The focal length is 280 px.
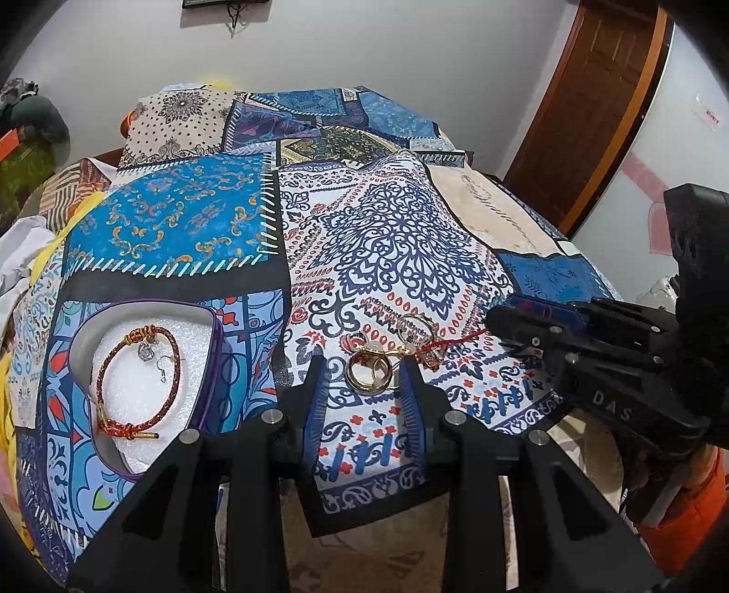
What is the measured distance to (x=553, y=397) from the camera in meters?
0.11

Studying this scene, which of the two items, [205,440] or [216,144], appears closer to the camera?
[205,440]

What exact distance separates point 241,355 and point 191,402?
52 millimetres

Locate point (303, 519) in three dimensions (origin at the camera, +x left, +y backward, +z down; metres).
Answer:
(0.021, -0.071, 0.077)

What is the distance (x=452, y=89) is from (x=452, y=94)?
3.9 cm

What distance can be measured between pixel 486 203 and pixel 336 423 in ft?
1.07

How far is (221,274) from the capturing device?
188mm

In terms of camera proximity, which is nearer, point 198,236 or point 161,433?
point 161,433

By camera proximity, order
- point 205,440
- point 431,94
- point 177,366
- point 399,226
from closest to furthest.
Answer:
point 205,440 → point 177,366 → point 399,226 → point 431,94

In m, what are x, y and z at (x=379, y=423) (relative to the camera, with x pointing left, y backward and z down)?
(-0.006, -0.107, 0.053)

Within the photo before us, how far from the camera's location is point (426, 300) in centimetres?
15.7

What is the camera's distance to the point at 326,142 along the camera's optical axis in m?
0.40

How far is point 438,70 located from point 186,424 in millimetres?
1790

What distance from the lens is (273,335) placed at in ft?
0.51

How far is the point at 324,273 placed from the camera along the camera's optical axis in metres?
0.17

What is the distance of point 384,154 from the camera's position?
1.431 ft

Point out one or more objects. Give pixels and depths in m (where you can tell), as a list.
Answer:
- wooden door [588, 105]
- purple-rimmed jewelry box [214, 365]: 0.117 m
- red braided bracelet [137, 388]

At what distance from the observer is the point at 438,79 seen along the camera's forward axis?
1.24 m
